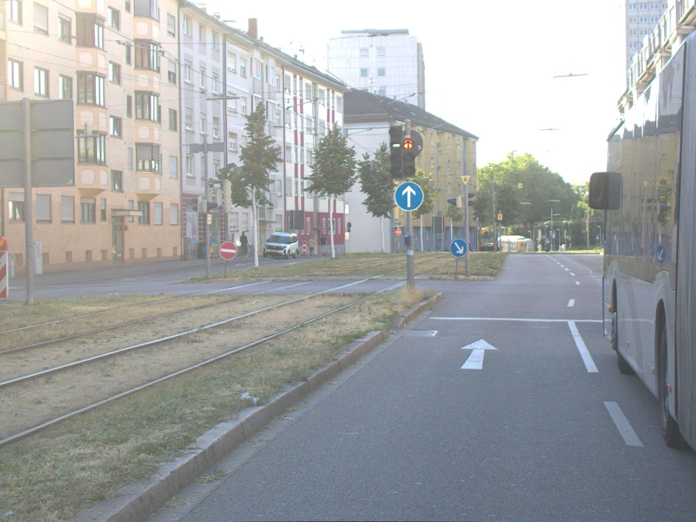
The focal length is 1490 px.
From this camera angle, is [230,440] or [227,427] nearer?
[230,440]

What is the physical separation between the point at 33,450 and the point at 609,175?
10.6 m

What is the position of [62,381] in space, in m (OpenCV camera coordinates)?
(-2.87, 1.20, 14.95)

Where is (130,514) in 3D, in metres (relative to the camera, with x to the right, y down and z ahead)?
(-1.08, 1.25, 7.41)

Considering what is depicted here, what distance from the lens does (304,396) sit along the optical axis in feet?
42.4

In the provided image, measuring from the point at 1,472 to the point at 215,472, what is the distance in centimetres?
132

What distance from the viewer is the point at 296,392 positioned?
1289 cm

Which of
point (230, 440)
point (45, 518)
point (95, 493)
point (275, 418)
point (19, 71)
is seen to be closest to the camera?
point (45, 518)

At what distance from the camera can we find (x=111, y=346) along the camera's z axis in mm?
19964

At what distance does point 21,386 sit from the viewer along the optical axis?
47.6ft

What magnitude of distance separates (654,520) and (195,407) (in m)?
4.74

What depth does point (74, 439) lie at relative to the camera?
10.6m

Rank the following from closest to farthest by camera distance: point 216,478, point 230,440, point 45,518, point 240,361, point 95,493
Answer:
point 45,518 < point 95,493 < point 216,478 < point 230,440 < point 240,361

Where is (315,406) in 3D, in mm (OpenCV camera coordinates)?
(-281, 1257, 12905)

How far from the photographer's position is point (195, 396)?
12.5 m

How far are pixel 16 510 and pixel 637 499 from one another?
3.53 m

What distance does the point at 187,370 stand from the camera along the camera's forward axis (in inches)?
645

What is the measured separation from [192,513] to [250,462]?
1.65 meters

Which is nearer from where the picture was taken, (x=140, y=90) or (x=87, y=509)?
(x=87, y=509)

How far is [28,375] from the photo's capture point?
15917 mm

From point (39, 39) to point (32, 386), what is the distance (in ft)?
168

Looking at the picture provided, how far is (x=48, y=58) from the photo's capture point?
64.7m

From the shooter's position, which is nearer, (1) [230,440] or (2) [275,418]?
(1) [230,440]
